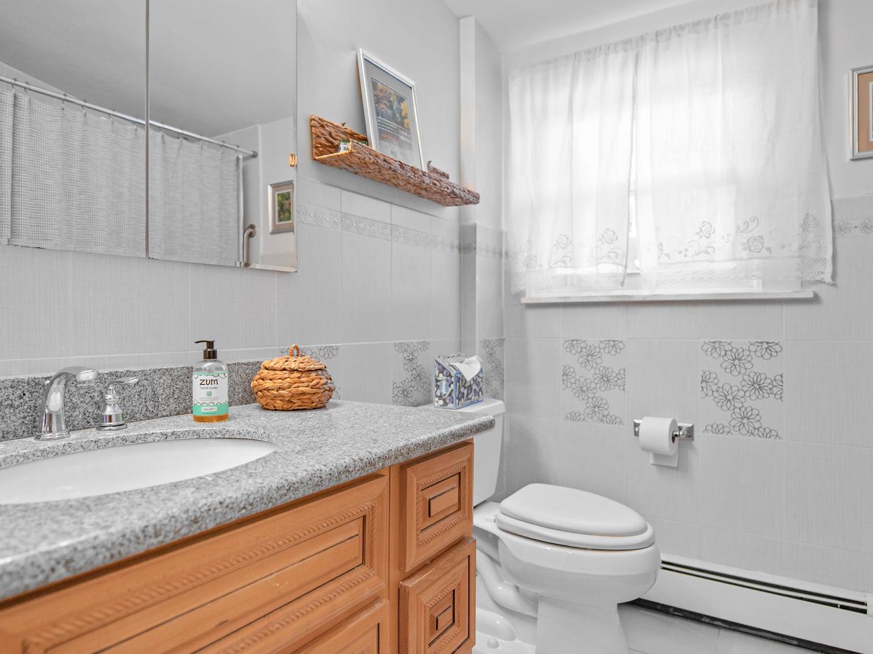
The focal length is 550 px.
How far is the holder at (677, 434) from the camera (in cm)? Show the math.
Endpoints: (632, 428), (694, 433)
True span ≈ 22.9 cm
Apparent span = √((694 − 632)² + (433 − 428)²) = 62 px
Distance from the camera = focal length × true span ÷ apparent span = 550 × 22.9 ÷ 62 = 203.1 cm
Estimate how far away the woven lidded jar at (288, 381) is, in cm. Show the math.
Endpoints: (251, 383), (333, 383)
True span ≈ 18.4 cm
Apparent span = 333 − 251 = 82 px
Distance from the camera = focal length × true span ÷ apparent span = 550 × 18.4 ÷ 82 = 123.4 cm
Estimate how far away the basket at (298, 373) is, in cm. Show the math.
Endpoints: (251, 386), (335, 386)
True span ≈ 18.6 cm
Apparent span = 335 − 251 = 84 px
Distance from the camera = focal length × true span ÷ apparent span = 550 × 18.6 ÷ 84 = 121.8 cm
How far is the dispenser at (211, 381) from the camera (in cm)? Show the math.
Endpoints: (210, 339), (209, 422)
True span ≈ 17.3 cm
Apparent span = √((210 − 209)² + (422 − 339)²) = 83 px
Distance from the camera = focal length × true span ÷ apparent span = 550 × 17.3 ÷ 83 = 114.6 cm
